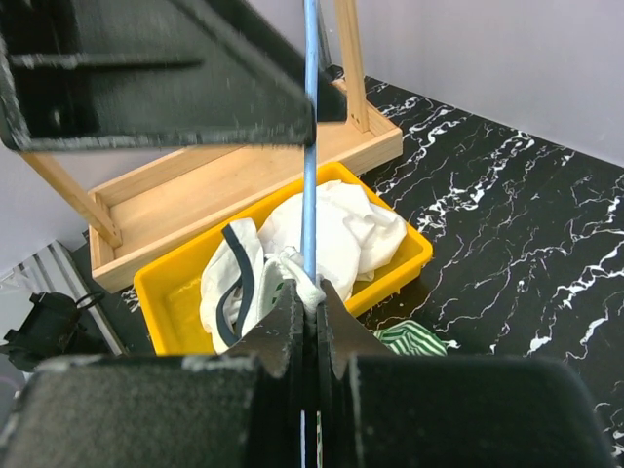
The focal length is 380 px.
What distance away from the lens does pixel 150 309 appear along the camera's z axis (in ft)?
1.739

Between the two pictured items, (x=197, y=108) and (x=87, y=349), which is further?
(x=87, y=349)

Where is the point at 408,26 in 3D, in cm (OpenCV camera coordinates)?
(17.8, -40.8, 73.1)

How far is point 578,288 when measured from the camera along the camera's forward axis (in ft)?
1.612

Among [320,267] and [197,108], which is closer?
[197,108]

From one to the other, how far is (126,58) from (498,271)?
531mm

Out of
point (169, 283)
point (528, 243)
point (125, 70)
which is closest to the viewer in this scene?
point (125, 70)

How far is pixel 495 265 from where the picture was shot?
1.753ft

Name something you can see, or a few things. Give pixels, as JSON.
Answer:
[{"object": "blue hanger", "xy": [311, 150]}]

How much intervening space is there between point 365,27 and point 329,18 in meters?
0.109

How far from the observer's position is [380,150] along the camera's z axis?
2.233 ft

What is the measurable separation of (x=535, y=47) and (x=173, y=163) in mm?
673

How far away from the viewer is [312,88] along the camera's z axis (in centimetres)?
13.5

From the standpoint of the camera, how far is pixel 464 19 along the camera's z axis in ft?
2.099

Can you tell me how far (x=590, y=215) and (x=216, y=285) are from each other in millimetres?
552

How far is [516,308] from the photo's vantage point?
491 millimetres

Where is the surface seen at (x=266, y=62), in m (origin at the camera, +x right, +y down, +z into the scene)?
(-0.014, -0.049, 0.106)

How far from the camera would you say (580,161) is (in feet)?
2.040
